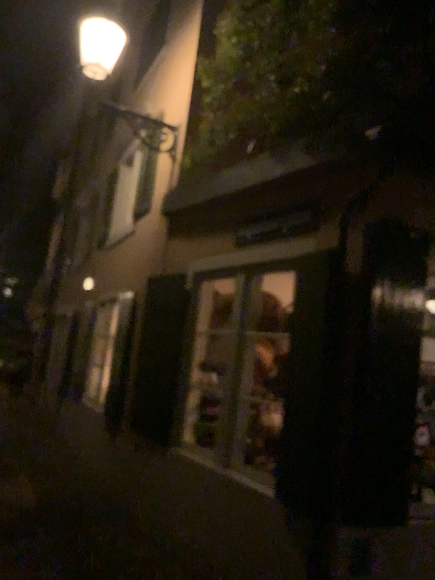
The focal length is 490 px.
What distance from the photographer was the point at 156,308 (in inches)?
186

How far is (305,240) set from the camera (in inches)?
131

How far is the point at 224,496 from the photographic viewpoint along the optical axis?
3467 millimetres

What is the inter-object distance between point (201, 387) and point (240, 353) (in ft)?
2.68

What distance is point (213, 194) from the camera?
4176mm

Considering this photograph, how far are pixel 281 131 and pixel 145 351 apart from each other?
2607 mm

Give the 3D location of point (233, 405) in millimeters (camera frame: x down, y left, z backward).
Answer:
(924, -126, -3738)

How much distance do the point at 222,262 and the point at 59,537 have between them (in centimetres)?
261

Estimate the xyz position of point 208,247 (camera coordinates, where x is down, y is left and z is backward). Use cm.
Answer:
(-32, 7, -431)

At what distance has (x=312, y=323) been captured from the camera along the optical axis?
9.71 feet

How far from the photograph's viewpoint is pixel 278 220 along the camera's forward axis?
3578 millimetres

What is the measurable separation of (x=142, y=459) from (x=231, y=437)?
1.20 metres

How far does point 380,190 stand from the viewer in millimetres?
3037

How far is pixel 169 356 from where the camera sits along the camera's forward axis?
4.44 metres

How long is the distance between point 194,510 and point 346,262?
219 cm

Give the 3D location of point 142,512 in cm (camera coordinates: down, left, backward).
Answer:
(202, 65, -435)

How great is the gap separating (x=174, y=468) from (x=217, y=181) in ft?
7.92

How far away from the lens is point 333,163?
3.18 metres
